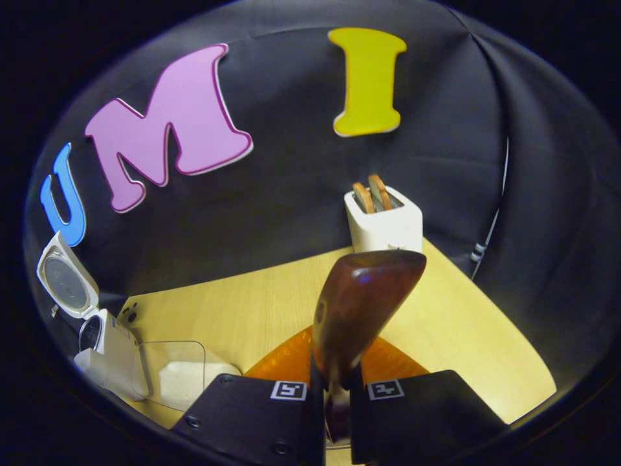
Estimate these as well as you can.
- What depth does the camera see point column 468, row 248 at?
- Somewhere near 51.5 cm.
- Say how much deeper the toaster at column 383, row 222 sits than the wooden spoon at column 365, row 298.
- The toaster at column 383, row 222 is 26.8 cm farther back.
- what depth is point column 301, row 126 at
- Around 33.6 cm.
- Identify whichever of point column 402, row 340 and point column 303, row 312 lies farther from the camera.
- It's point column 303, row 312.
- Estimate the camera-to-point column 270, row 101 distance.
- 28.8 cm.
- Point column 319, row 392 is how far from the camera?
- About 6.3 cm from the camera.
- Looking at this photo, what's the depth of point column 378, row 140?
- Roughly 39.0 cm from the viewpoint.
